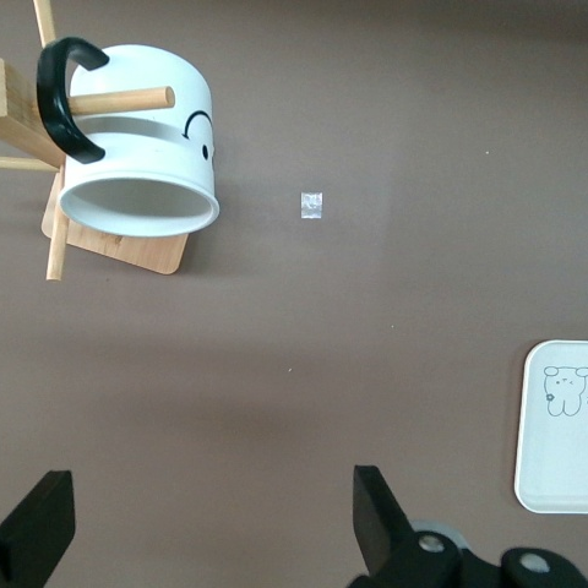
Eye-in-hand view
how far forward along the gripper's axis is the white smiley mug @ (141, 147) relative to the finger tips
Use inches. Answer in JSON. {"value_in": 4}
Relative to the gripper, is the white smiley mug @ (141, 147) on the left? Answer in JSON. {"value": true}
